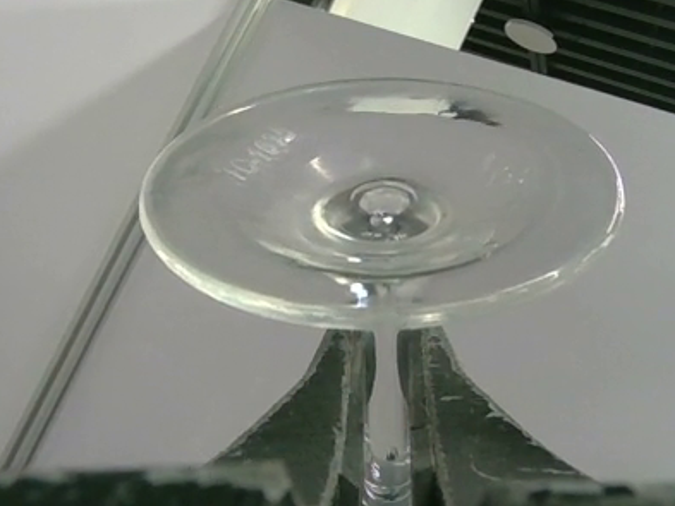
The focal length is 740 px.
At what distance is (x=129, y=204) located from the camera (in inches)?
40.73

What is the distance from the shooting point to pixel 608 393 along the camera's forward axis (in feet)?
2.635

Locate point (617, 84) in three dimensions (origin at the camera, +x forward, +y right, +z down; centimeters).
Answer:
(319.7, 125.5, -75.3)

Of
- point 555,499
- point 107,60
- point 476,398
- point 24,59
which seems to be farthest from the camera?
point 107,60

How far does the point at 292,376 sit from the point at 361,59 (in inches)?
17.10

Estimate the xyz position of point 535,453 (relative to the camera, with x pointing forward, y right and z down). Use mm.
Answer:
(80, 22, 22)

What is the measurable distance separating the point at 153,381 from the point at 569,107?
24.88 inches

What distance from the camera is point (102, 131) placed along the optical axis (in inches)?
37.01

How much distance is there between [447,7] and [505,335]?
146.1 centimetres

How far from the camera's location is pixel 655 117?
2.838 ft

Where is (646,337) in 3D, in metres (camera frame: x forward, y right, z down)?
(0.806, 0.349, 0.095)

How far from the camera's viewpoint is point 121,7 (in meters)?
0.894

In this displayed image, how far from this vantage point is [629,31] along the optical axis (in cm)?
283.1

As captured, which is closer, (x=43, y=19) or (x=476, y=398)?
(x=476, y=398)

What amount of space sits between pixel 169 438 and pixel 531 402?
45.0cm

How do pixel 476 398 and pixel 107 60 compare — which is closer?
pixel 476 398

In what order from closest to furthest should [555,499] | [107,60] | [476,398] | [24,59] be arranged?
1. [555,499]
2. [476,398]
3. [24,59]
4. [107,60]

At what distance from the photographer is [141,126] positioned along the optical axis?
99.6 centimetres

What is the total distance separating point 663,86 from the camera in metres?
3.075

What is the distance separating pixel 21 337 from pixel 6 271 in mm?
100

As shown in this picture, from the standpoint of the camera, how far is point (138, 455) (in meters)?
0.958

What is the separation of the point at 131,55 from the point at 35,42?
143mm
